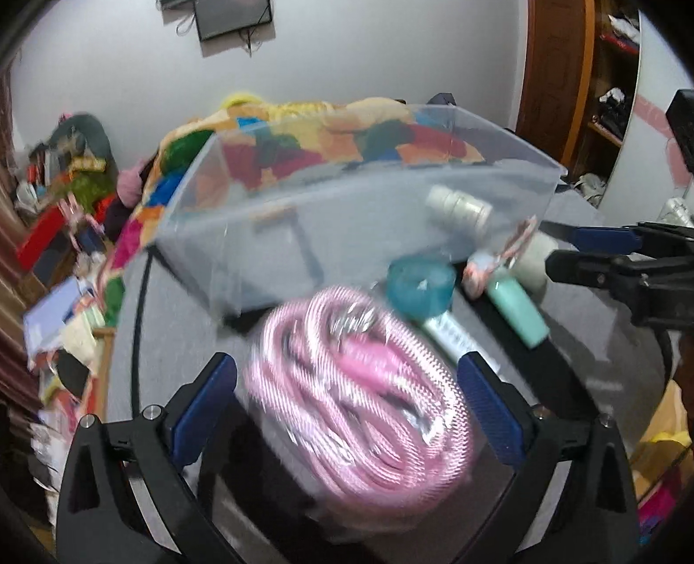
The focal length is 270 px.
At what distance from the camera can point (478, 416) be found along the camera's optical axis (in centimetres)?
8.2

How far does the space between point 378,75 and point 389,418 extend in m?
1.832

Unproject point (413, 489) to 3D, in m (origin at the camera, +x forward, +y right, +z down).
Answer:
(0.076, 0.025, 0.077)

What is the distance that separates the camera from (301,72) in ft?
3.943

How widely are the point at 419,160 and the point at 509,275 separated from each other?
0.182 metres

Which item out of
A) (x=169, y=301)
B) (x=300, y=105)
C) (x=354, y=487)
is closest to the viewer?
(x=354, y=487)

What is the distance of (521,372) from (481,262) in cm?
7.1

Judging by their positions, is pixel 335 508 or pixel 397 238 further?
pixel 397 238

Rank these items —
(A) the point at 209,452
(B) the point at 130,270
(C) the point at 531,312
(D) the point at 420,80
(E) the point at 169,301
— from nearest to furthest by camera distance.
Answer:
1. (A) the point at 209,452
2. (C) the point at 531,312
3. (E) the point at 169,301
4. (B) the point at 130,270
5. (D) the point at 420,80

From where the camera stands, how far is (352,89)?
1.366 m

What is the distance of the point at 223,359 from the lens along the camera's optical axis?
0.095 meters

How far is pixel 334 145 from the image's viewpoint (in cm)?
23.7

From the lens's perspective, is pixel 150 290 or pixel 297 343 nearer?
pixel 297 343

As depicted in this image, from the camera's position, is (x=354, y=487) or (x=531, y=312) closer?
(x=354, y=487)

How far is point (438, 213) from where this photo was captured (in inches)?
5.49

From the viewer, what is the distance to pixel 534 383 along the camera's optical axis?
0.116 meters

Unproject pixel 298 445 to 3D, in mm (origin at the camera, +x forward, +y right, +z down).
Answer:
(102, -21, 72)

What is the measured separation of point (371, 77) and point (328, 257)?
1.730 meters

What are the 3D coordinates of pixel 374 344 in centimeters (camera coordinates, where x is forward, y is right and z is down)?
(12.6, 1.3, 3.0)

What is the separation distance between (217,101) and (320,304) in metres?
1.630

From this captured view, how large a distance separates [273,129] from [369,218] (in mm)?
155

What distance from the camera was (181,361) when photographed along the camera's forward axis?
0.140m

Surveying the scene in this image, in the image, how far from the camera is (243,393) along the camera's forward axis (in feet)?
0.421
